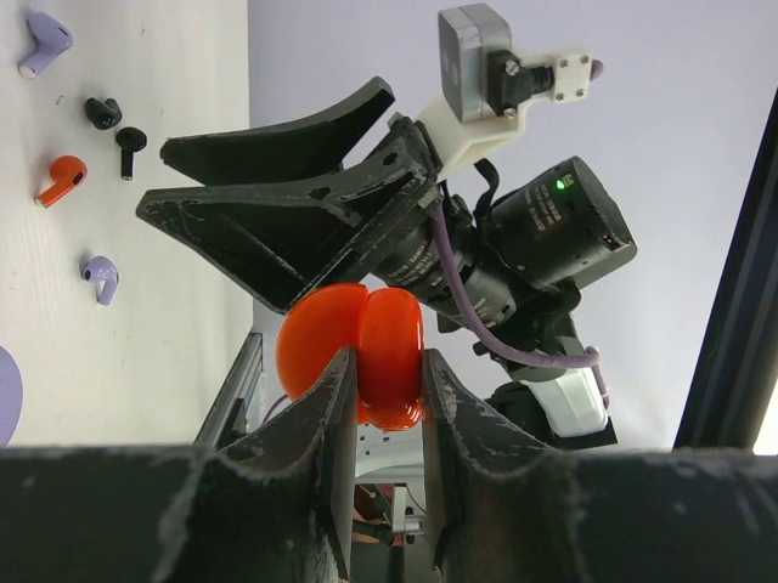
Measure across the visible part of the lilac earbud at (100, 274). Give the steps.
Real size ≈ 2.4 cm
Edges: (91, 259), (113, 294)
Size in the image = √((113 - 91)² + (294 - 259)²) = 41 px
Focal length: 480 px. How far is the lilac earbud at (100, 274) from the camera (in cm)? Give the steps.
Depth = focal length · real size / size in the image = 480 · 2.4 / 41 = 28.1 cm
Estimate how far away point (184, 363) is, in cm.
44.1
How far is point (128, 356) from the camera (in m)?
0.317
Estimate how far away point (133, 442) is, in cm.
32.9
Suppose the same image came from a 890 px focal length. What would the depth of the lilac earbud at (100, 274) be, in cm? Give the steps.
Depth = focal length · real size / size in the image = 890 · 2.4 / 41 = 52.1 cm
